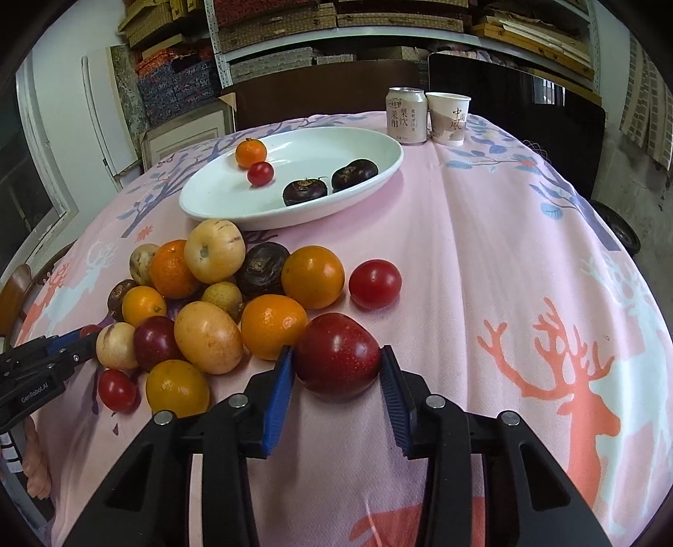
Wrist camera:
What's the distance from my viewpoint to the dark red plum seen at (337, 354) (inches)?
Answer:
I'd estimate 4.1 in.
If I drew a straight line from pixel (343, 217) to the dark red plum seen at (337, 354), how long would it be (inches)?
Answer:
It comes to 6.0 in.
How much distance separates the camera from pixel (398, 192) (inches)?
Answer:
Estimated at 9.8 in.
